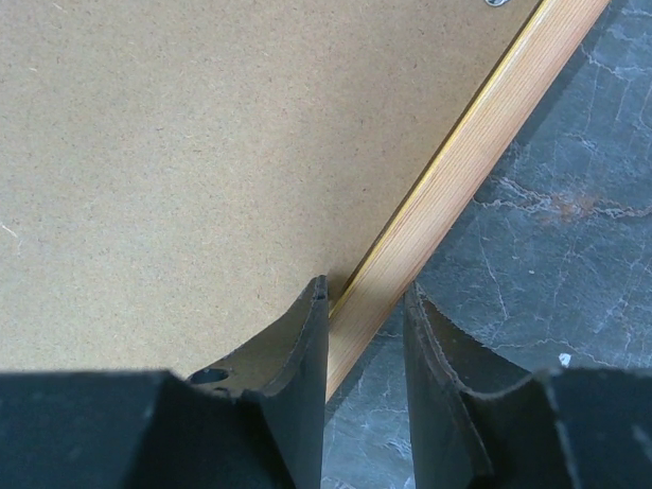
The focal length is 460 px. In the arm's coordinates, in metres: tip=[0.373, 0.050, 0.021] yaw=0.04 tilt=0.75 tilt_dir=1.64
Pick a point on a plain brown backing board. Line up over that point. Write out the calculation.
Plain brown backing board: at (188, 128)
Spot straight below the gripper: (368, 285)
Gap right in the image: about -0.060 m
Gap up in the image: about 0.051 m
Image right, in the arm's axes = (cos(yaw), sin(yaw)) = (cos(0.04), sin(0.04)) = (0.999, 0.040)
Image up, in the arm's axes = (-sin(yaw), cos(yaw)) = (-0.040, 0.999)
Move = gap right * image right + gap up * image up = -0.060 * (0.999, 0.040) + 0.051 * (-0.040, 0.999) = (-0.062, 0.049) m
Goal = tip + move = (0.373, 0.050) + (-0.062, 0.049) = (0.311, 0.099) m
Length of the move = sqrt((-0.062)^2 + 0.049^2) = 0.079 m
Lined up already (within 0.02 m)? 0.079 >= 0.02, so no
